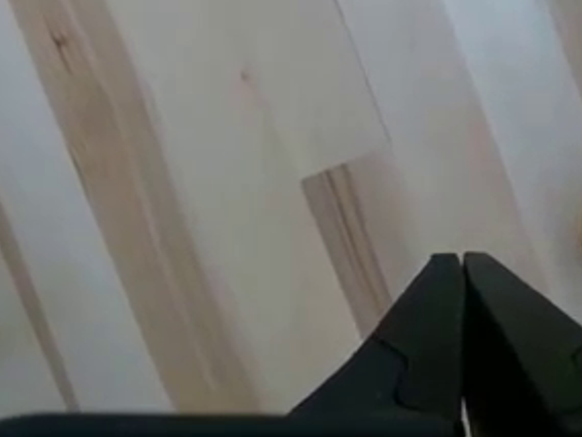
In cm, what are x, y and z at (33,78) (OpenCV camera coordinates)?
(-11.2, -6.2, 30.9)

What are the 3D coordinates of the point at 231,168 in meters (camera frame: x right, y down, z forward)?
(-0.025, -0.023, 0.303)

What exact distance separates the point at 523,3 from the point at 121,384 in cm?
25.1

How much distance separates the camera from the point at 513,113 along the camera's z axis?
285 millimetres

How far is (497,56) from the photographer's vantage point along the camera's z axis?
0.929 ft

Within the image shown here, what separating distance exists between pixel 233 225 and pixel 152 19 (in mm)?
98

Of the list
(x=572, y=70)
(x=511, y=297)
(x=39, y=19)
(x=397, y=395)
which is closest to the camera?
(x=397, y=395)

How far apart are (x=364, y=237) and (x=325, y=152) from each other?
0.043 m

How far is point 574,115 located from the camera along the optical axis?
0.282 metres

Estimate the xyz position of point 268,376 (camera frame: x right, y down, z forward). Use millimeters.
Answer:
(-9, 72, 311)

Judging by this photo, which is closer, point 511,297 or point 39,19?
point 511,297

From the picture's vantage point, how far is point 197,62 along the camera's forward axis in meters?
0.299

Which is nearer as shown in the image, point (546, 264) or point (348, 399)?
point (348, 399)

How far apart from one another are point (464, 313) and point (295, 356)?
0.767ft

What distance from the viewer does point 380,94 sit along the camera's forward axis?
0.291 metres

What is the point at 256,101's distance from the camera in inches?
11.74

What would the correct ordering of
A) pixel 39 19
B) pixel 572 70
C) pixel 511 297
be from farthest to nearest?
pixel 39 19, pixel 572 70, pixel 511 297

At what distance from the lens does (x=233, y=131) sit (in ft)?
0.987

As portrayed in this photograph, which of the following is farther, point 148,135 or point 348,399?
point 148,135

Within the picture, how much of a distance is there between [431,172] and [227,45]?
0.352 feet

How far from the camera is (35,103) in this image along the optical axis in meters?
0.310

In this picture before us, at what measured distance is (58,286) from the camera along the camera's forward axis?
0.318 m

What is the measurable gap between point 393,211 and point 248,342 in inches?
3.49
